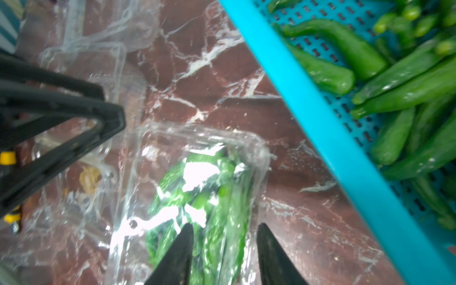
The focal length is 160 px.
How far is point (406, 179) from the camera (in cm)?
13.3
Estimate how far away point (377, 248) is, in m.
0.138
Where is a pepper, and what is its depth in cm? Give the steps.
Pixel: (368, 63)
Edges: (301, 22), (383, 71)
Size in pixels = sqrt((383 - 301)^2 + (71 - 22)^2) = 96 px
Real size: about 8.4 cm
Depth = focal length * real size / size in pixels = 160 * 8.4 / 96 = 14.0 cm
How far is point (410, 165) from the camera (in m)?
0.117
